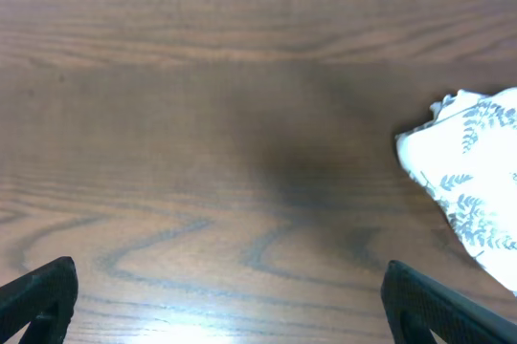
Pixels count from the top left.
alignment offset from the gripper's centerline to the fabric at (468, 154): right by 197 mm, then down by 22 mm
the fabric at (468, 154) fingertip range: 259 mm
